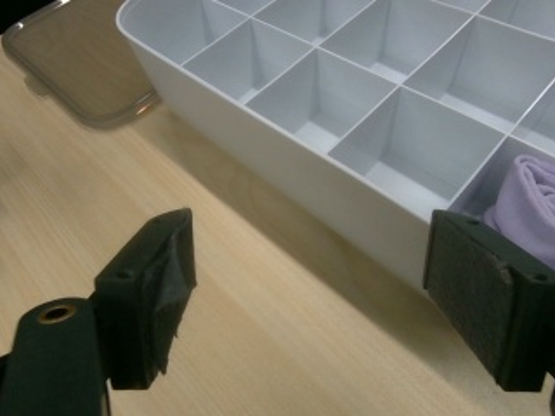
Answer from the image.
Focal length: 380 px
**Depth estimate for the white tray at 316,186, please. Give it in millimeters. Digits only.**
191

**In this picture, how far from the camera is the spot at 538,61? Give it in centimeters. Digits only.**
22.5

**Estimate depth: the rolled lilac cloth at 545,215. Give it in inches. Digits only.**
6.1

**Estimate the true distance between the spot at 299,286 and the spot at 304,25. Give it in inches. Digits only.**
8.6

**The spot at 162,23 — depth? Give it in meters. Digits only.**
0.281

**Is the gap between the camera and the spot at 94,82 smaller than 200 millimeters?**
Nope.

